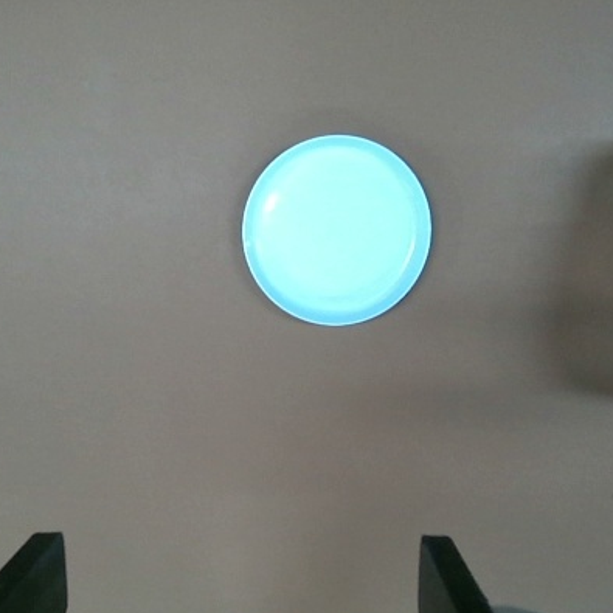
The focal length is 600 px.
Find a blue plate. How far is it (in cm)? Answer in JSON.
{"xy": [339, 210], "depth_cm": 59.9}
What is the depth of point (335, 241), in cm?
60.5
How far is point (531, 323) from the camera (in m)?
0.616
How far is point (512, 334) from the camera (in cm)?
61.9
